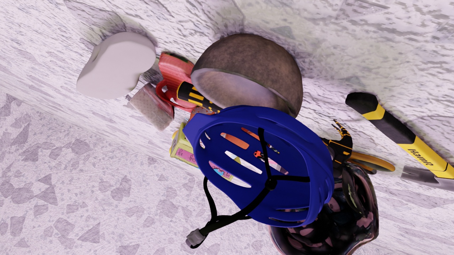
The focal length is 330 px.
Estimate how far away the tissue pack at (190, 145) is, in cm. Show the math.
Endpoints: (191, 114), (240, 162)
Real size ≈ 19.7 cm
Size in pixels = √((240 - 191)² + (162 - 114)²) = 69 px
Distance = focal length · real size / size in pixels = 330 · 19.7 / 69 = 94.2 cm
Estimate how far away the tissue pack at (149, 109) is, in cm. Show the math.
Endpoints: (138, 91), (170, 123)
Real size ≈ 10.2 cm
Size in pixels = √((170 - 138)² + (123 - 91)²) = 45 px
Distance = focal length · real size / size in pixels = 330 · 10.2 / 45 = 74.8 cm
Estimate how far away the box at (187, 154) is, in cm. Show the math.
Endpoints: (172, 137), (233, 176)
Real size ≈ 23.6 cm
Size in pixels = √((233 - 172)² + (176 - 137)²) = 72 px
Distance = focal length · real size / size in pixels = 330 · 23.6 / 72 = 108.2 cm
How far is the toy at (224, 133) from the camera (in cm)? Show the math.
Endpoints: (183, 129), (263, 137)
Real size ≈ 17.8 cm
Size in pixels = √((263 - 183)² + (137 - 129)²) = 80 px
Distance = focal length · real size / size in pixels = 330 · 17.8 / 80 = 73.4 cm
